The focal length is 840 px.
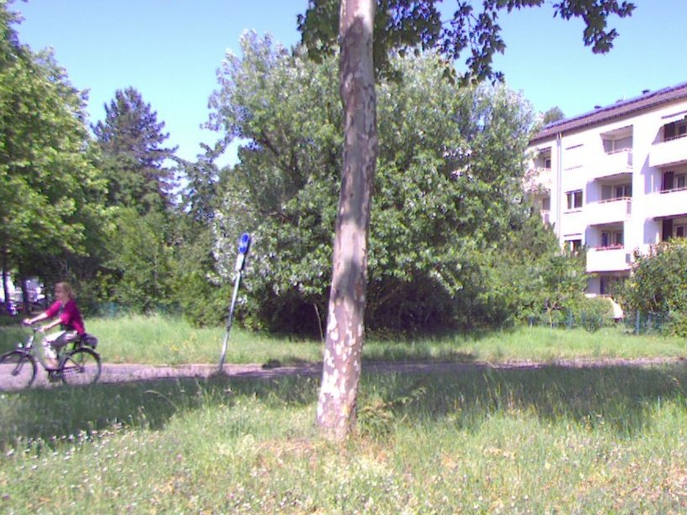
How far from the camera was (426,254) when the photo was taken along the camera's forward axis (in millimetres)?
22640

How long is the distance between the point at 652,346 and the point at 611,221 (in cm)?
2661

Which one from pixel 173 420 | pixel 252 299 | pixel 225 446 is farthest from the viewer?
pixel 252 299

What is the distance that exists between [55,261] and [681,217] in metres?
32.6

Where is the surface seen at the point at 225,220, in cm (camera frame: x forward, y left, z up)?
(2599, 348, 104)

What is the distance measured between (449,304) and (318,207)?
26.0ft

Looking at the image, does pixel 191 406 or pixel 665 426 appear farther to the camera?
pixel 191 406

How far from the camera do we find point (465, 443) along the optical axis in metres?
7.58

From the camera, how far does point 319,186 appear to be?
23765mm

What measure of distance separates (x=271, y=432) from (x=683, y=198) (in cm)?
3987

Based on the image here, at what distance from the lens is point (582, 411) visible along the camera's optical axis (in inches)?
393

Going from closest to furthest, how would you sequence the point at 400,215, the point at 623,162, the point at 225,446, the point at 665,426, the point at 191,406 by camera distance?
the point at 225,446
the point at 665,426
the point at 191,406
the point at 400,215
the point at 623,162

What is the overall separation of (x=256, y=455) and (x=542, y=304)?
30829mm

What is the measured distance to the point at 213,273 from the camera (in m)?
31.1

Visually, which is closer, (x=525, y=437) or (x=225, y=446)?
(x=225, y=446)

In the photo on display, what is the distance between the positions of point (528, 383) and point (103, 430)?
7.02m

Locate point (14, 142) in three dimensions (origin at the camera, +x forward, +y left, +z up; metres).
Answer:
(36.16, 13.09, 4.37)

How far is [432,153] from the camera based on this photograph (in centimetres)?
2361

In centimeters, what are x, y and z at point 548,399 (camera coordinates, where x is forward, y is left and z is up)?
(1086, -275, -183)

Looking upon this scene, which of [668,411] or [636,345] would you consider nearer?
[668,411]

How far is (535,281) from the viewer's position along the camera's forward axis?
98.4 feet

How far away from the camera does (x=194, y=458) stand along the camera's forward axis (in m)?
7.10

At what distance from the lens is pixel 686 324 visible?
29044 millimetres
